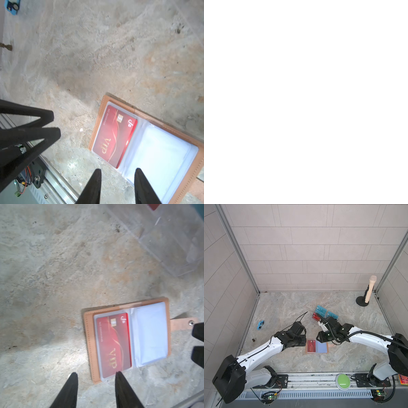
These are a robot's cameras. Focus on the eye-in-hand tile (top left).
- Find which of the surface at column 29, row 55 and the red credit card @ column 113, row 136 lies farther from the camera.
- the surface at column 29, row 55
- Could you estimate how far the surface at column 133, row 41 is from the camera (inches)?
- 7 in
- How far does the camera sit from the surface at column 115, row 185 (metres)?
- 0.19 m
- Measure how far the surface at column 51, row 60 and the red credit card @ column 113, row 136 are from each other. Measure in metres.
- 0.22 m
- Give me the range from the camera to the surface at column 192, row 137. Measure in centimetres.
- 13 cm
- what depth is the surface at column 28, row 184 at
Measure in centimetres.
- 33 cm
